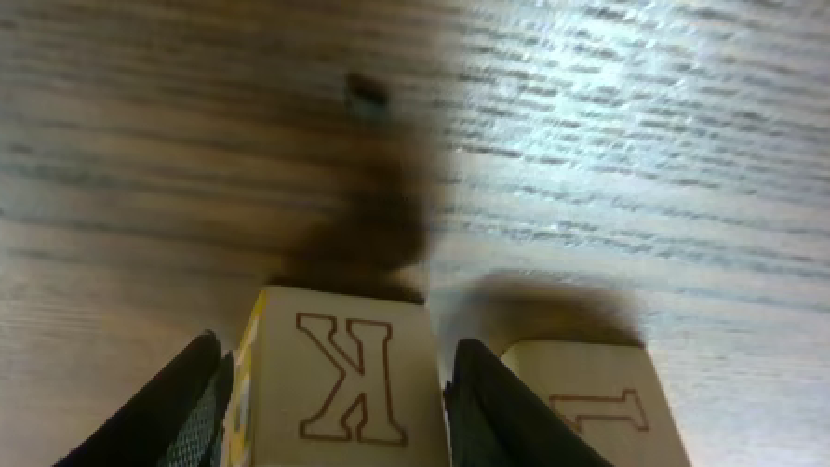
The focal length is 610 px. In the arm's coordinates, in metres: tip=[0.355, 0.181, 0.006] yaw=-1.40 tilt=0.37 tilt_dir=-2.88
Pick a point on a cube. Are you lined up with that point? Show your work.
Cube: pixel (334, 419)
Spot straight below the gripper: (333, 368)
Offset right in the picture ≈ 0.000 m
Offset up in the picture ≈ 0.002 m
Picture right, in the arm's axes = (cos(yaw), sin(yaw)) = (cos(-1.40), sin(-1.40)) = (0.170, -0.985)
Picture up, in the arm's axes = (-sin(yaw), cos(yaw)) = (0.985, 0.170)
Move = offset right × picture right + offset up × picture up = 0.000 × (0.170, -0.985) + 0.002 × (0.985, 0.170) = (0.002, 0.000) m
Goal = tip + move = (0.355, 0.181) + (0.002, 0.000) = (0.357, 0.181) m
Distance to move = √(0.002² + 0.000²) = 0.002 m
Lined up (within 0.02 m)? 0.002 < 0.02, so yes
